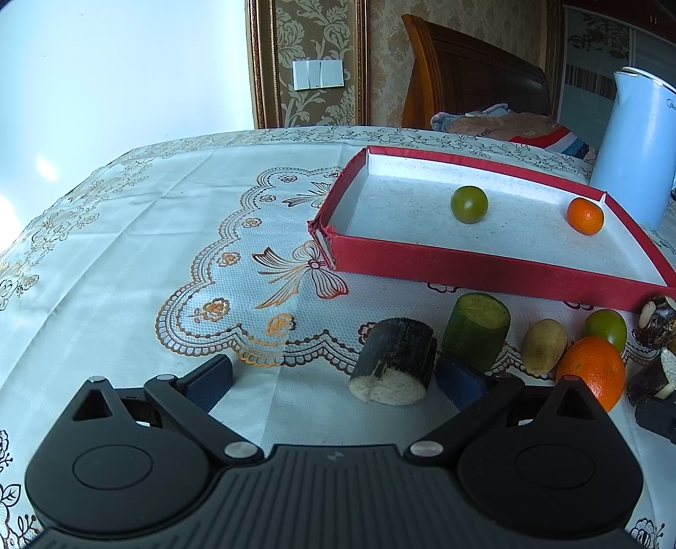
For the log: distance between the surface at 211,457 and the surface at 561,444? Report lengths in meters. 0.079 meters.
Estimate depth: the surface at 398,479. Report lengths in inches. 2.0 inches.
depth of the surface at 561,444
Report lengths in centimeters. 5.1 centimeters.
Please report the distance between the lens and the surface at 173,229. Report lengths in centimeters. 26.2 centimeters.
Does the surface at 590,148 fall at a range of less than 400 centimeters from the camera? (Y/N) Y.
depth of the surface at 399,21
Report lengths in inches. 33.9 inches.
